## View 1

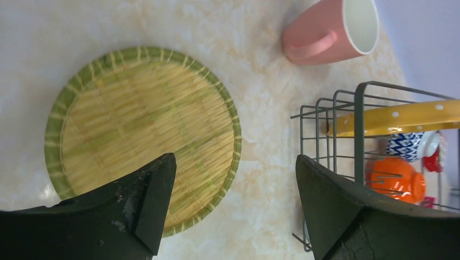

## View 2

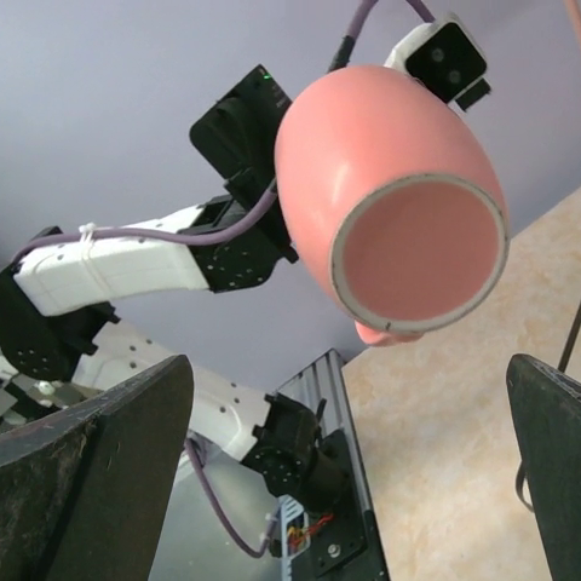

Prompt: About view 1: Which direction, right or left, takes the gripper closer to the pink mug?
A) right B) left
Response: A)

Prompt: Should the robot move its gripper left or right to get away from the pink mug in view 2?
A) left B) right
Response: A)

